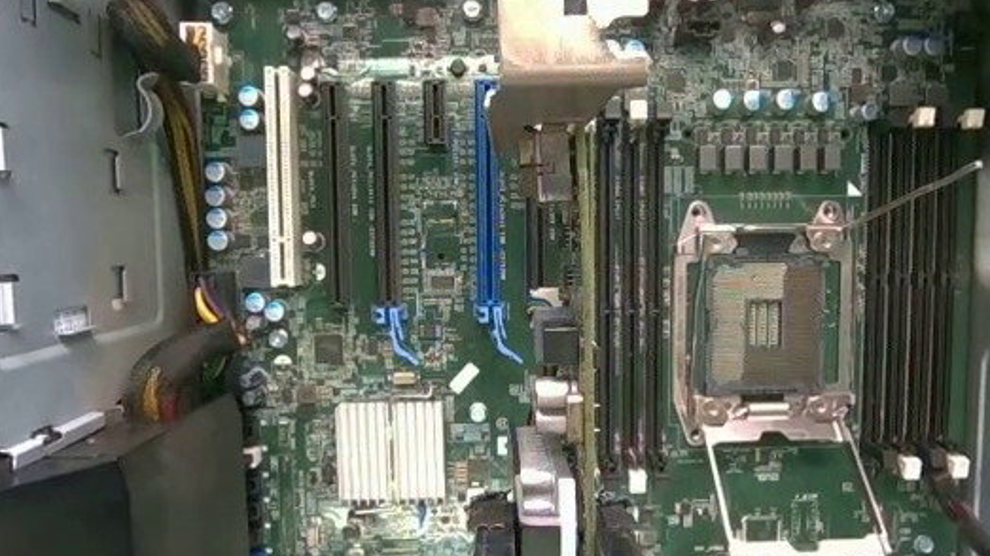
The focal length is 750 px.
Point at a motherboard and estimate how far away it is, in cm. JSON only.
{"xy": [407, 282], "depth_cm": 30.6}
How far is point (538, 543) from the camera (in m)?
0.13
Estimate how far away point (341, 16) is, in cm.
29.8
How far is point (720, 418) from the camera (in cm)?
31.0
